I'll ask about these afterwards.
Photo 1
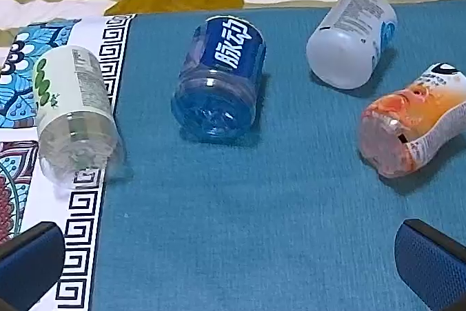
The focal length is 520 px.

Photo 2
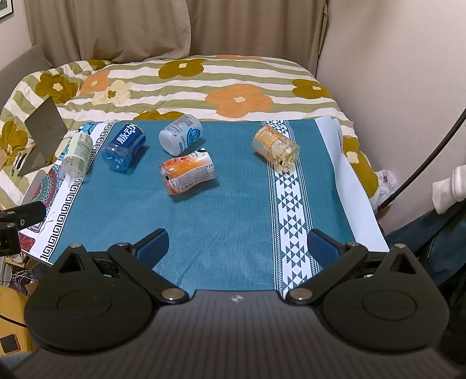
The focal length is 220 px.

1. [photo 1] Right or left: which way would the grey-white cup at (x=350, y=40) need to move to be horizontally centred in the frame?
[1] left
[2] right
1
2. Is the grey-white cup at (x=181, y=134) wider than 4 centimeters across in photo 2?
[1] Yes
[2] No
1
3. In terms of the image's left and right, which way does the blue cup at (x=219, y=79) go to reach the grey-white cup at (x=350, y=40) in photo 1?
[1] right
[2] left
1
